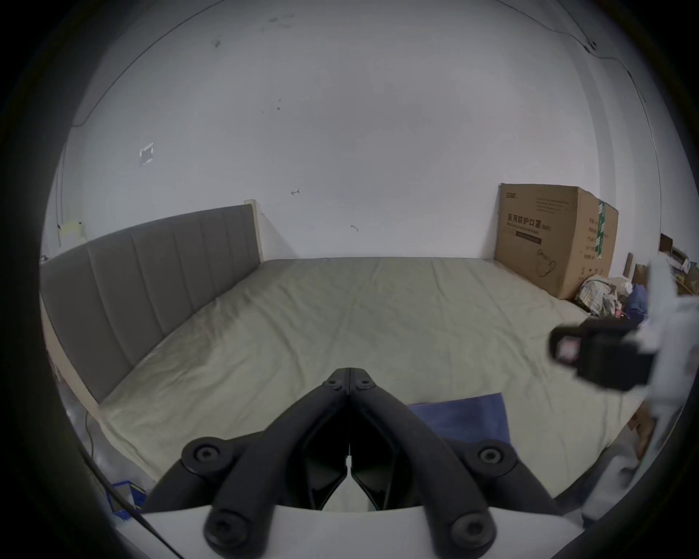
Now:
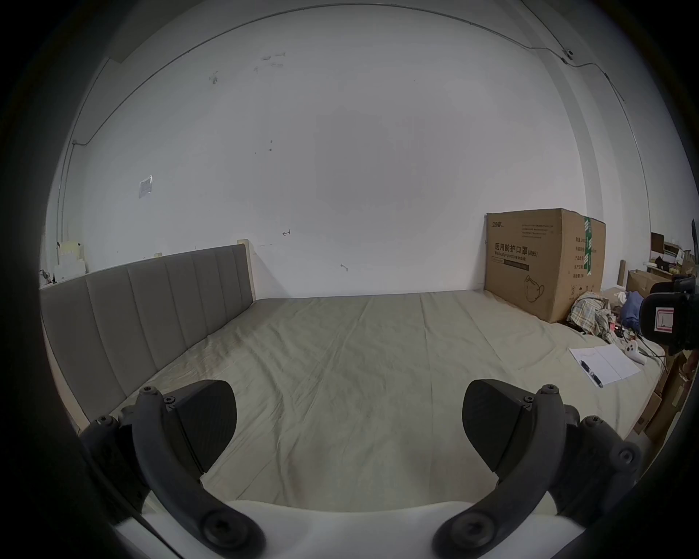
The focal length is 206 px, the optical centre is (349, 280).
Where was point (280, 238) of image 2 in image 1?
[289, 197]
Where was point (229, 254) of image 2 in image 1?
[237, 214]
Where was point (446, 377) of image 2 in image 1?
[461, 340]
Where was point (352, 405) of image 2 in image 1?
[370, 364]
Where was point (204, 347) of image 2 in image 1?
[212, 309]
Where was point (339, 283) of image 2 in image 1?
[349, 244]
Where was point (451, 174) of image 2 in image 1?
[467, 141]
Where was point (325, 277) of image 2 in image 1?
[335, 238]
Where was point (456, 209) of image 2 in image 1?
[470, 176]
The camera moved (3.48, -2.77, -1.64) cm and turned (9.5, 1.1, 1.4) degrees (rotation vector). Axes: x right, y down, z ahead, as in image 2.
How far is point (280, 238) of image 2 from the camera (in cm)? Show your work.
In image 1: (289, 197)
Lens distortion: small
Without the rotation = (289, 197) rotated by (-9.5, -1.1, -1.4) degrees = (286, 236)
Parallax in x = 286 - 280 = 6 px, too small to triangulate
Depth ≈ 118.9 cm
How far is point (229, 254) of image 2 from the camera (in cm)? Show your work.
In image 1: (237, 214)
Lens distortion: too large to triangulate
Depth ≈ 96.2 cm
